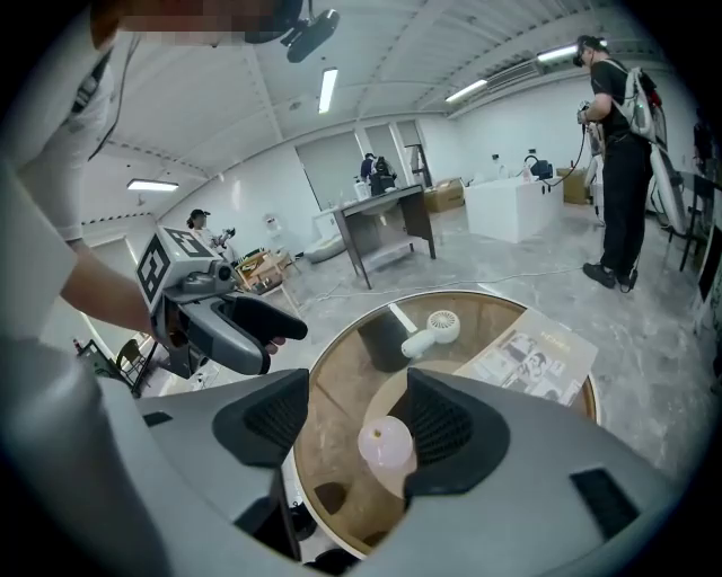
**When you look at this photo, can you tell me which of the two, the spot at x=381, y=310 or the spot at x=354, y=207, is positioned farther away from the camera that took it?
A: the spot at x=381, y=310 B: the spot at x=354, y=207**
B: the spot at x=354, y=207

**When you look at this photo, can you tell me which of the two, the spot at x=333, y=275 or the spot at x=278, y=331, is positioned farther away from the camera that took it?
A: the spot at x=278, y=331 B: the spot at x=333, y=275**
B: the spot at x=333, y=275

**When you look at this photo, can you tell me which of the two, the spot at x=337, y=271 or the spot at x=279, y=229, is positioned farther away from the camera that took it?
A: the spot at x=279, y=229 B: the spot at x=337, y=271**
A: the spot at x=279, y=229

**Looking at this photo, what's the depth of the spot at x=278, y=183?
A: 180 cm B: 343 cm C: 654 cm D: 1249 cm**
B: 343 cm

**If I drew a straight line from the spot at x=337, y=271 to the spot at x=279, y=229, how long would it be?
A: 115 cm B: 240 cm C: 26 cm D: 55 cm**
B: 240 cm

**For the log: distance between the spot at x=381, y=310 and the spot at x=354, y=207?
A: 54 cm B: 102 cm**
B: 102 cm

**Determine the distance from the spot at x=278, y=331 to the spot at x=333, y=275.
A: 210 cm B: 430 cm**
A: 210 cm

